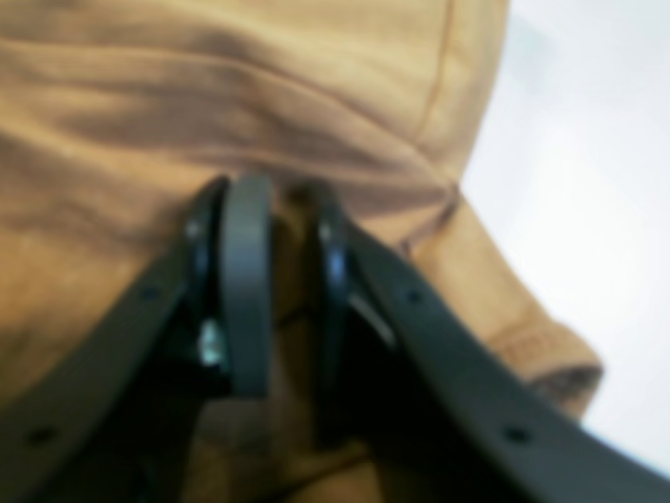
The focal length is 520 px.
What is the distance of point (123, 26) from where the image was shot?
0.115 meters

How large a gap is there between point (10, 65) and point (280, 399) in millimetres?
92

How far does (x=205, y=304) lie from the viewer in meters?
0.090

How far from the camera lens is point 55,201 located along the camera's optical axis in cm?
10.2

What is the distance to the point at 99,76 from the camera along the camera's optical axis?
0.111 metres

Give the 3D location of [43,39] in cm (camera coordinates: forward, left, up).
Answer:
(11.0, 6.5, 4.7)

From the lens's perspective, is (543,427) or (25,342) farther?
(25,342)

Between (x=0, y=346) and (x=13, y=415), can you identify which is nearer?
(x=13, y=415)

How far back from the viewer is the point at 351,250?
9.5cm

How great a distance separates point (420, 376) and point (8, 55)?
0.357 feet

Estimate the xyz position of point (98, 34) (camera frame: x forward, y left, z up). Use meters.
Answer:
(0.113, 0.054, 0.049)

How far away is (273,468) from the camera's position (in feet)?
0.317

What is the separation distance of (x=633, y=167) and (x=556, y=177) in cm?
2.8

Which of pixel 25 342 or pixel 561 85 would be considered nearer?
pixel 25 342

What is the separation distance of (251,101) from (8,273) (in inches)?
2.48

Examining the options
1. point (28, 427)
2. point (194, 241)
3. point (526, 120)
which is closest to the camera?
point (28, 427)

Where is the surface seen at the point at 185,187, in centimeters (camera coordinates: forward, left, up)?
(11.0, 3.3, 1.4)

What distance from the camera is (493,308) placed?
0.383 feet

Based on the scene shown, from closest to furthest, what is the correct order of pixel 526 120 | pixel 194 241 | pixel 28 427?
pixel 28 427, pixel 194 241, pixel 526 120

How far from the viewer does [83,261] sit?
0.102 metres

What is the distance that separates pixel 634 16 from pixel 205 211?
165mm

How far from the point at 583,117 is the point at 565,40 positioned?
0.090 ft

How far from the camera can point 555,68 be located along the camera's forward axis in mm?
165
